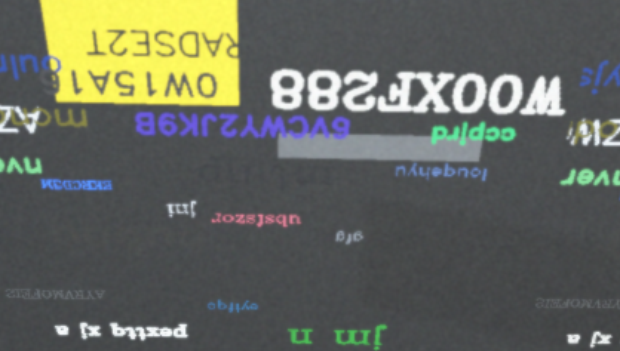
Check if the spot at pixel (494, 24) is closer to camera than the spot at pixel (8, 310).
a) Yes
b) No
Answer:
a
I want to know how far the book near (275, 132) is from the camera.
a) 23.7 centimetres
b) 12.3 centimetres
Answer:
b
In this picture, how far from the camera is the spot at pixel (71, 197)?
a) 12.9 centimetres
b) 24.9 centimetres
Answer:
a
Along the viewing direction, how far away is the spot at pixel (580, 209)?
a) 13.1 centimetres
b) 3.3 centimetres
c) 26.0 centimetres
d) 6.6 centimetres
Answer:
a
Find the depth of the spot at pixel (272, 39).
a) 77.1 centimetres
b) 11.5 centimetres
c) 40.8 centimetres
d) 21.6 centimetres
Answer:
b
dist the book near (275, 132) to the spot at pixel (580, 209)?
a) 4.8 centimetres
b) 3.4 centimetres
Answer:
a
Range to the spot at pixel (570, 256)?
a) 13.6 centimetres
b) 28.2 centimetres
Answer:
a
